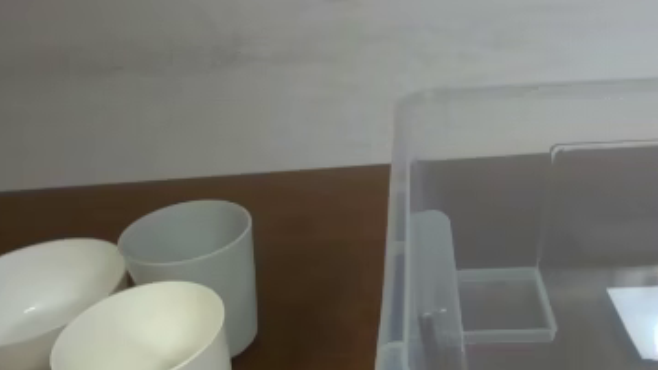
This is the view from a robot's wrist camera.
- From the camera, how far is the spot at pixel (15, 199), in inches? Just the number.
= 26.3
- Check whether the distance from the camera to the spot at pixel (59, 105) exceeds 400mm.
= yes
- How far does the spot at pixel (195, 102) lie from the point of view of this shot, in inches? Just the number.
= 24.8
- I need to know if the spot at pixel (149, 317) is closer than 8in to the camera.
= no
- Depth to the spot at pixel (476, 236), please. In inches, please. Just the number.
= 15.3
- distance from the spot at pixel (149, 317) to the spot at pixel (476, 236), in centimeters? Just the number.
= 20.8
